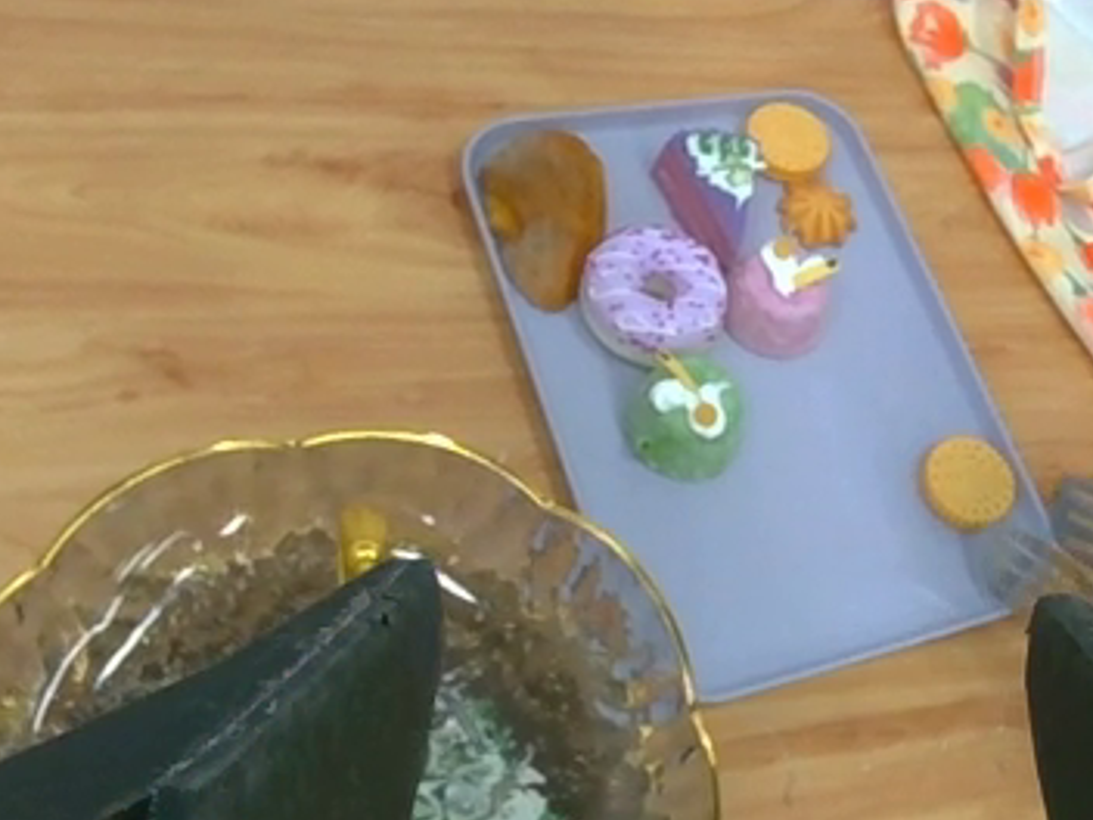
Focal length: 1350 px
Taking the round orange biscuit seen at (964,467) as reference, the green cake appears on the left side in the photo.
If the round orange biscuit were picked up and set down at the lilac tray seen at (799,554), it would have traveled across the image to the left.
Since the orange pastry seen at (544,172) won't move, the lilac tray seen at (799,554) must go to the left in the image to meet it.
The side of the image the donut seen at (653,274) must move toward to reach the round orange biscuit is the right.
The way the orange pastry must go, vertically in the frame, to land at the green cake is down.
The vertical direction in the picture that takes the green cake to the donut is up.
The answer for where the donut is vertically in the image relative to the round orange biscuit is up.
